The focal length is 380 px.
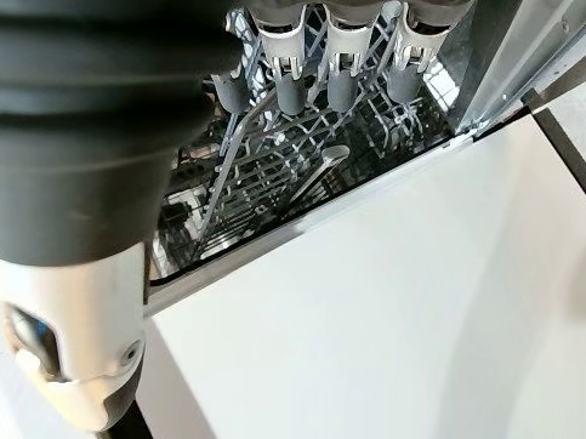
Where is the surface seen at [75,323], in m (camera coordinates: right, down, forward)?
(-0.042, 0.020, 0.074)

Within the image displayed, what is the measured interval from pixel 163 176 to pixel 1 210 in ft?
0.079

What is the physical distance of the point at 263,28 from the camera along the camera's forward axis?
144 millimetres

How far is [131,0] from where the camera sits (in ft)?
0.155

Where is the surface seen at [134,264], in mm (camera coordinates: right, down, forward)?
(-31, 9, 75)

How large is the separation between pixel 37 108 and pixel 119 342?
0.175ft

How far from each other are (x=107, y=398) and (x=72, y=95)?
2.82 inches

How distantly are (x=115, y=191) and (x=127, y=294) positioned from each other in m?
0.026

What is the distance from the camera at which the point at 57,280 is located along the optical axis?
6.8cm

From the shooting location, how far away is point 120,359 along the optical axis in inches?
3.42

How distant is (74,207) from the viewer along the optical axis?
0.196 ft

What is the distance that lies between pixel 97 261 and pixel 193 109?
3.2 cm

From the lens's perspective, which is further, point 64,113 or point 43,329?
point 43,329

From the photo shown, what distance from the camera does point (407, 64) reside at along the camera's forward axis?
158mm

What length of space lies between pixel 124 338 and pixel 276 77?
0.139 metres

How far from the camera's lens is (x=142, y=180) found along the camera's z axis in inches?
2.49

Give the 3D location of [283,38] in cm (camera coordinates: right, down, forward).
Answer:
(-0.4, -7.0, 14.7)

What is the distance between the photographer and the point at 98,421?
93 mm

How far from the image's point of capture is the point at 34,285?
67mm
